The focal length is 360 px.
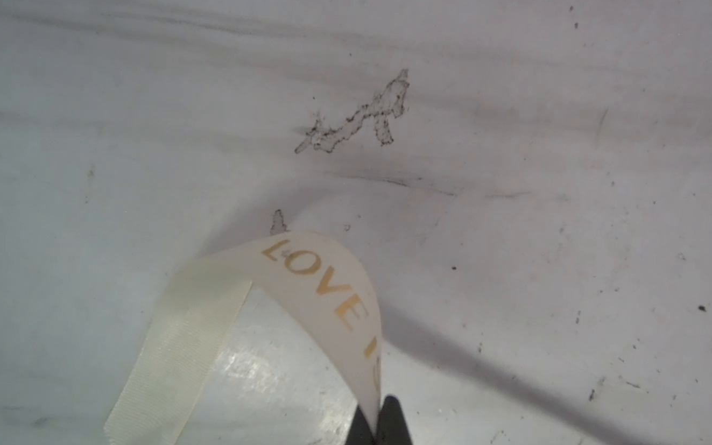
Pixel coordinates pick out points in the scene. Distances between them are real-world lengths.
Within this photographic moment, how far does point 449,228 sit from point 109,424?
0.140 meters

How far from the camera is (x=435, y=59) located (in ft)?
0.423

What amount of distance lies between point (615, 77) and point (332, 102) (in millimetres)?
106

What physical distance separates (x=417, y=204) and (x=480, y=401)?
2.92 inches

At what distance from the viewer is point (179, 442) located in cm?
14.0

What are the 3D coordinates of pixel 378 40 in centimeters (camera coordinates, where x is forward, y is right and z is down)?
(12.9, 0.9, -6.1)

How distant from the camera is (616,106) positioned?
0.421 feet

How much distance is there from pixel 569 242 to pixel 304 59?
0.116m

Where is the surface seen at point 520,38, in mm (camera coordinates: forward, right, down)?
(128, 60, -63)

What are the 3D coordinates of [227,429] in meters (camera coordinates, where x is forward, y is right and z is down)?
(0.140, -0.046, 0.071)

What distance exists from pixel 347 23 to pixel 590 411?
0.165 meters

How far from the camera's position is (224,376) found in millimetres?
138

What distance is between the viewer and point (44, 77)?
133 millimetres

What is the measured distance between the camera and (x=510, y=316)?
13.5 centimetres

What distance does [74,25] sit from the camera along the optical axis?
0.131m

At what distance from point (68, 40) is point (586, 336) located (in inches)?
8.35

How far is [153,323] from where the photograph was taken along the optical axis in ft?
0.451

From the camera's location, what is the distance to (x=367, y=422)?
0.084 meters
